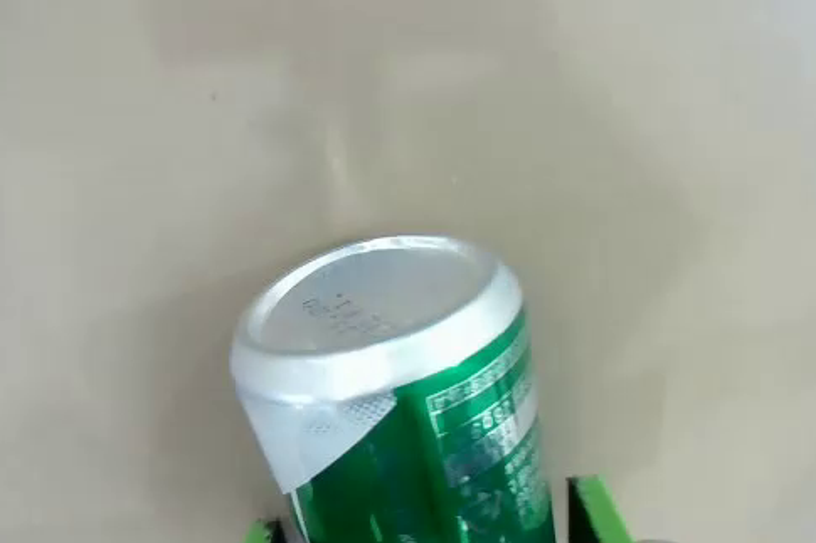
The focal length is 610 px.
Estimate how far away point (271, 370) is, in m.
0.098
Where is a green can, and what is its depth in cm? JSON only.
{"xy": [421, 505], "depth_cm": 10.1}
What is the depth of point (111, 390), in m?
0.115
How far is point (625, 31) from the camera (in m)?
0.104
